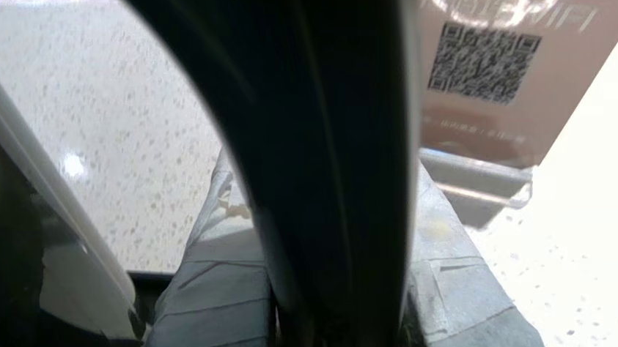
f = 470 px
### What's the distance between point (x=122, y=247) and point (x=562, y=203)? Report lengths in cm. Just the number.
25.3

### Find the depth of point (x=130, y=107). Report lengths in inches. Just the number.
13.0

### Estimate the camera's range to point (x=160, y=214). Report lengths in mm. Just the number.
274

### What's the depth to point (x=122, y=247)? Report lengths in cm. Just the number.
26.3

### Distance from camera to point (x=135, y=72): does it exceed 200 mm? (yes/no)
Yes.

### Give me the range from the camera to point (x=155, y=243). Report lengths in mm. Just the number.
262

